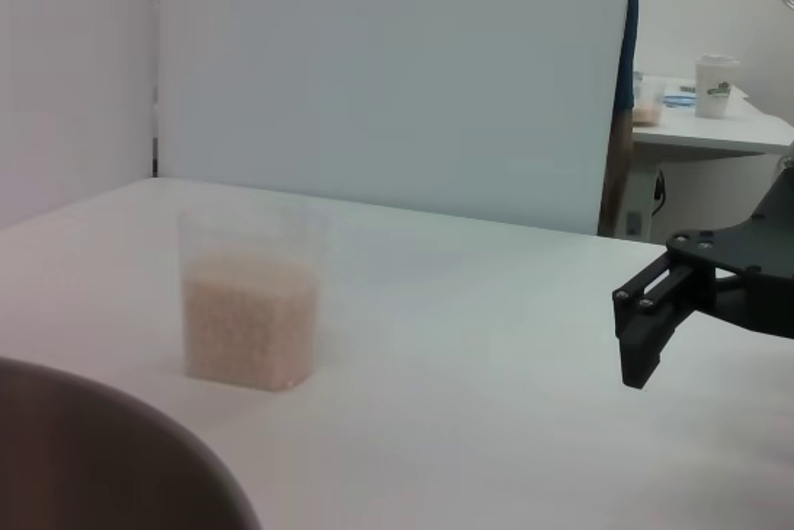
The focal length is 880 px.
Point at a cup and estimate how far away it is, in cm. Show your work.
Location: (262, 290)
Endpoints: (182, 296), (317, 296)
Size in the image = 317 - 182 = 135 px
Actual size ≈ 6.2 cm
Distance from the camera = focal length × actual size / size in the image = 880 × 6.2 / 135 = 40.4 cm
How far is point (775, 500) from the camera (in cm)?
36.2
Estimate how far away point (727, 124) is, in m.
1.795
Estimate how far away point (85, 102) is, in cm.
68.9
